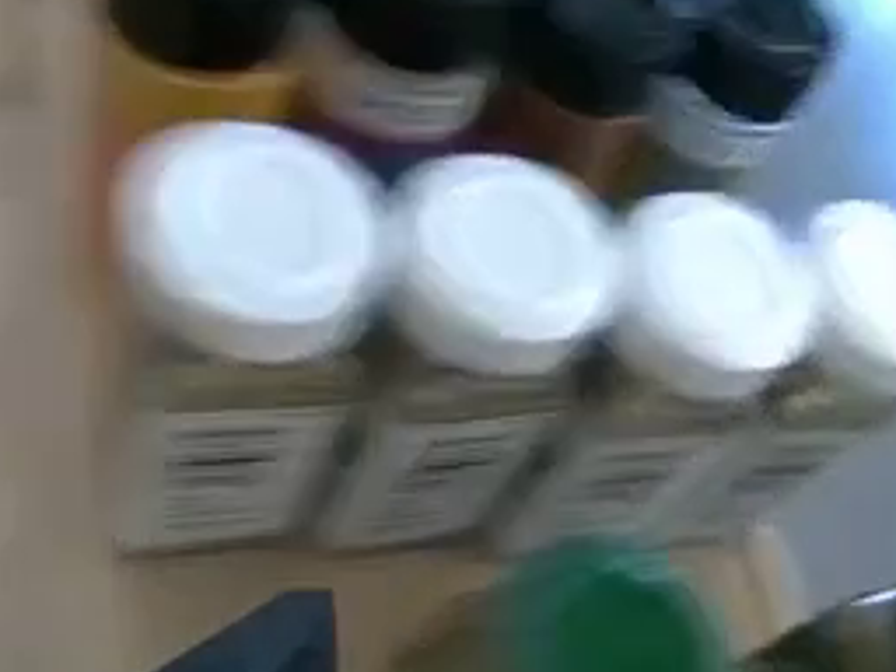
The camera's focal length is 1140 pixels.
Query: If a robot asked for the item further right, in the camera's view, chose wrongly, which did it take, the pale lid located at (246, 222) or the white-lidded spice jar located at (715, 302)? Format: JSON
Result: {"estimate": "the pale lid"}
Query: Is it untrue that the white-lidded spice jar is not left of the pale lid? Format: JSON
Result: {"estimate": "no"}
